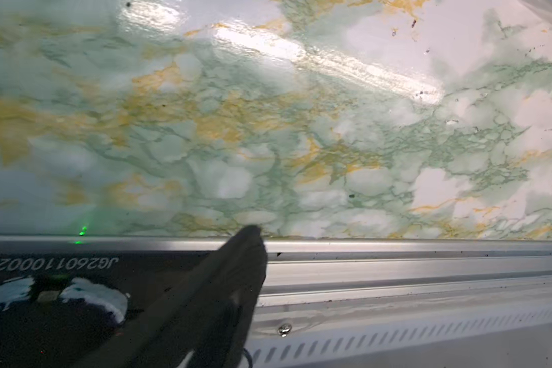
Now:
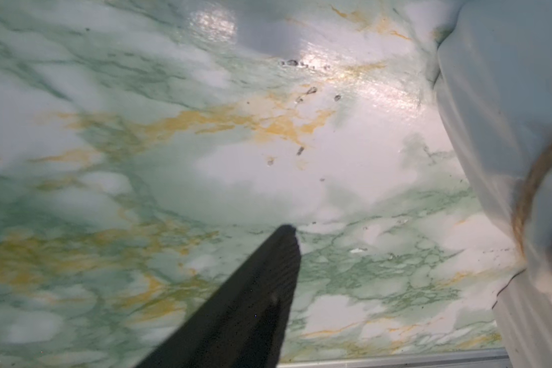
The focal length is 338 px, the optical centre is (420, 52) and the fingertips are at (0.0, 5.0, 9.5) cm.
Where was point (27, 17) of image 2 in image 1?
out of view
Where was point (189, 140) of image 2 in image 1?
[343, 12]
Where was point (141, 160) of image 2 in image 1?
[312, 29]
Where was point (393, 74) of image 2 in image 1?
out of view
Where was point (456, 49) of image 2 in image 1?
out of view
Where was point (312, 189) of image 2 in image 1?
[421, 59]
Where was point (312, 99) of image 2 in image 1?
out of view
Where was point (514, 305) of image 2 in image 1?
out of view
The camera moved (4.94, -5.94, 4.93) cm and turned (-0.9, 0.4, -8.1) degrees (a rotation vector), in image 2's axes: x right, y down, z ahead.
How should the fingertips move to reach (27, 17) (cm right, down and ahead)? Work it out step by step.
Match in image 1: out of view, so can't triangulate
Estimated depth ≈ 9.6 cm
Right of the camera = (x - centre x) · depth / focal length = (27 - 420) · 9.6 / 338 = -11.2 cm
Down from the camera = (y - centre y) · depth / focal length = (17 - 52) · 9.6 / 338 = -1.0 cm
From the fingertips = (right, down, depth) - fingertips = (-11.2, -1.0, 9.6) - (0.0, 5.0, 9.5) = (-11.2, -6.0, 0.1) cm
If I closed now, would that point be between the fingertips? no
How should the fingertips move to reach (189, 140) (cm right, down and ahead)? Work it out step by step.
Match in image 1: (343, 12)
Lens distortion: small
Without the rotation = (343, 12) rotated by (0.9, -0.4, 8.1) degrees = (347, -4)
Shift in x = 347 - 189 = 158 px
Pixels from centre = 347 - 420 = -73 px
Depth = (focal length · move right - pixels from centre · move ahead) / shift = (338 · 4.94 - (-73) · 4.93) / 158 = (1669.72 - (-359.89)) / 158 = 2029.61 / 158 = 12.8 cm
Right of the camera ≈ -8.8 cm
Down from the camera ≈ 3.1 cm
From the fingertips = (right, down, depth) - fingertips = (-8.8, 3.1, 12.8) - (0.0, 5.0, 9.5) = (-8.8, -1.9, 3.3) cm
If I closed now, would that point be between the fingertips? no
